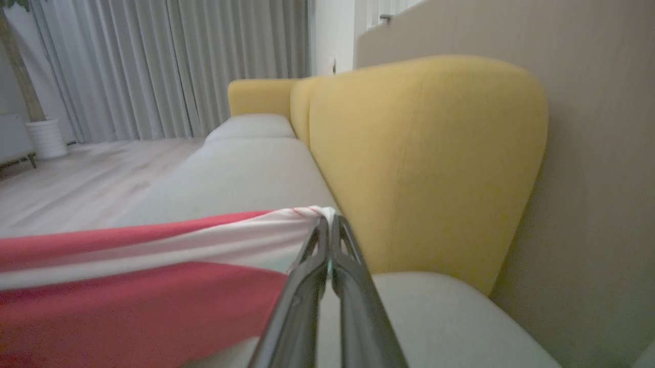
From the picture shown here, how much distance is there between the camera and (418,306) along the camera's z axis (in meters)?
0.331

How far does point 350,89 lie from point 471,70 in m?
0.336

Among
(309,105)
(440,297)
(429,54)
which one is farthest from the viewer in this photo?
(309,105)

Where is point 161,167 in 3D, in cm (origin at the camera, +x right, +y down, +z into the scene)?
(-136.7, -30.2, 206.0)

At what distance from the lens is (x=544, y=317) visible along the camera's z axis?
0.493 m

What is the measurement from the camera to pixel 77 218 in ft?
4.274

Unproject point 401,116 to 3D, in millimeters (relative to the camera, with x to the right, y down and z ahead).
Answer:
(121, -144, 413)

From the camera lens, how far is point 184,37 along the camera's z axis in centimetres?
280.3

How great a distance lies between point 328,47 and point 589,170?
2.199m

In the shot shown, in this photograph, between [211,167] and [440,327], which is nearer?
[440,327]

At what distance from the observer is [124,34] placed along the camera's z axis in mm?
2673

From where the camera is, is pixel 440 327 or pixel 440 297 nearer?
pixel 440 327

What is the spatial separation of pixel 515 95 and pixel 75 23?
4107mm

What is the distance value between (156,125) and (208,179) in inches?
120.89

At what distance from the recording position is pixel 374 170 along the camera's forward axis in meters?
0.485

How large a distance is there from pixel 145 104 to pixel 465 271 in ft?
12.286

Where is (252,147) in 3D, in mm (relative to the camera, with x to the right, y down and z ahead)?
(-345, -262, 1155)

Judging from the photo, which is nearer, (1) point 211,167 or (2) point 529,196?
(2) point 529,196

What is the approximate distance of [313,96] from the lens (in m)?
1.265

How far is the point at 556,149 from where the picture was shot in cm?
45.2

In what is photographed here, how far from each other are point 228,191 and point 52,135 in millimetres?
2945

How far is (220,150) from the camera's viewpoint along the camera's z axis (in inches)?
43.28

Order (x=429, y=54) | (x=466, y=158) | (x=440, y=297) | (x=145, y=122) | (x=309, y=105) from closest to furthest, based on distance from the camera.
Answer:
(x=440, y=297) < (x=466, y=158) < (x=429, y=54) < (x=309, y=105) < (x=145, y=122)
